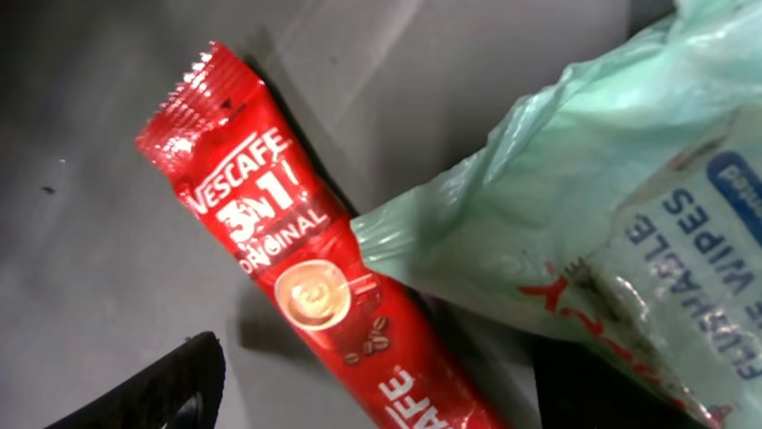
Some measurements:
- Before grasping the red coffee sachet at (298, 274), what lateral and vertical alignment move is needed?
Options: 0.018 metres left, 0.022 metres down | 0.018 metres left, 0.022 metres up
- 0.018 metres left, 0.022 metres up
- From the camera, how far is the red coffee sachet at (298, 274)?
Options: 0.087 metres | 0.142 metres | 0.053 metres | 0.234 metres
- 0.087 metres
